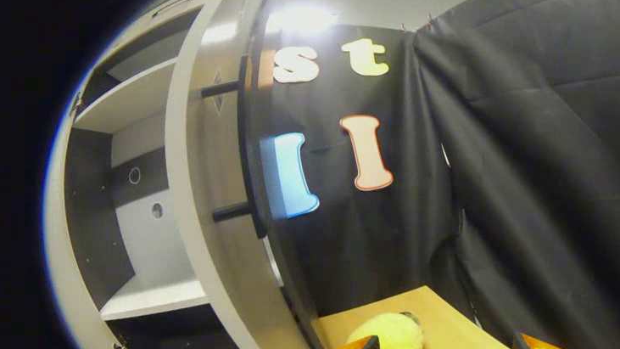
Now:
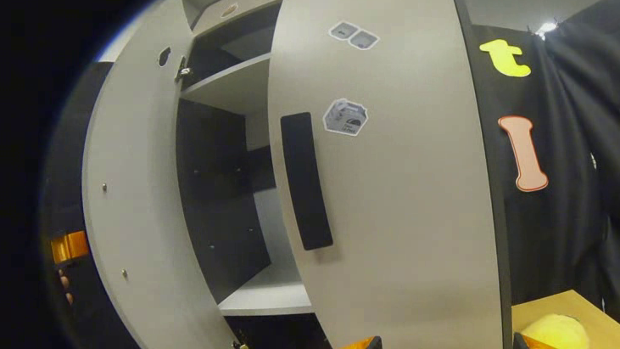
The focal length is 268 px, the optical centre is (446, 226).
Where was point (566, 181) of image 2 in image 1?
[416, 176]
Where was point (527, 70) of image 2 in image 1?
[385, 68]
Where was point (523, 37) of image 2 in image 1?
[395, 35]
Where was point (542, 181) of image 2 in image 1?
[386, 178]
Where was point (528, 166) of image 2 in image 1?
[371, 164]
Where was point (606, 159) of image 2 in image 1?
[456, 152]
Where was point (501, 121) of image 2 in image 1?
[343, 121]
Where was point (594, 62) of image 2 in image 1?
[454, 57]
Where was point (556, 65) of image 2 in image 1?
[419, 61]
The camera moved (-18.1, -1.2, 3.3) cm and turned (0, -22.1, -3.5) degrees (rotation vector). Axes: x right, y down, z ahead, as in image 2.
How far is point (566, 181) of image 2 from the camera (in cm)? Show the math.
In image 1: (416, 176)
Lens distortion: too large to triangulate
Depth ≈ 92.6 cm
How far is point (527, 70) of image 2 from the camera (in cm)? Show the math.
In image 1: (385, 68)
Lens distortion: too large to triangulate
Depth ≈ 91.5 cm
